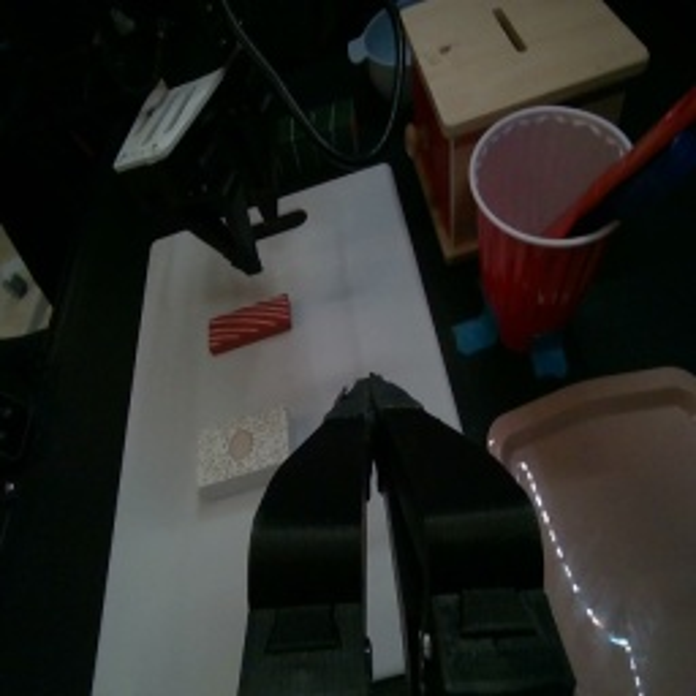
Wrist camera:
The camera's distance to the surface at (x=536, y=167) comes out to 13 in.
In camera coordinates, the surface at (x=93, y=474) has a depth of 15 in.
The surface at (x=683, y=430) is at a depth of 12 in.
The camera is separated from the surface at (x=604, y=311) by 14 in.
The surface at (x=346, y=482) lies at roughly 3 in from the camera.
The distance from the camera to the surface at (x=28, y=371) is 18 in.
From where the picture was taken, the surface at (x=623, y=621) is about 10 in away.
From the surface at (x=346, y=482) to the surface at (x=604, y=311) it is 14 in.
